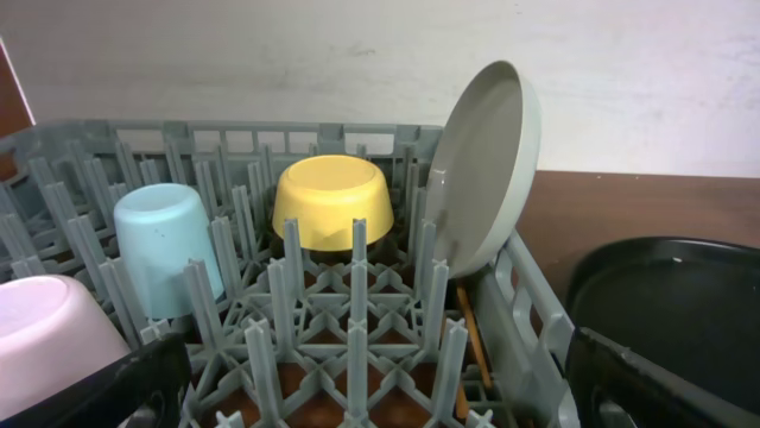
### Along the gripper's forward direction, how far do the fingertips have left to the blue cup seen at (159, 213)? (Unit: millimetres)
162 mm

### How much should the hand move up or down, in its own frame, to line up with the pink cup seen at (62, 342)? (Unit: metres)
down: 0.059 m

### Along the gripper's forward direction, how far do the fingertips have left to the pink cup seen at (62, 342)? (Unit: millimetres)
62 mm

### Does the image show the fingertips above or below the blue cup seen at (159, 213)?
below

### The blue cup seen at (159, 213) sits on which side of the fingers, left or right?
left

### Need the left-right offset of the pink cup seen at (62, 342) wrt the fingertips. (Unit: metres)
left: 0.147 m

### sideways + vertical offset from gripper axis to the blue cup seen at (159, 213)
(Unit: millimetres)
left: 149 mm, then down: 41 mm

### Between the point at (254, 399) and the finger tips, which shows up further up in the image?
the finger tips

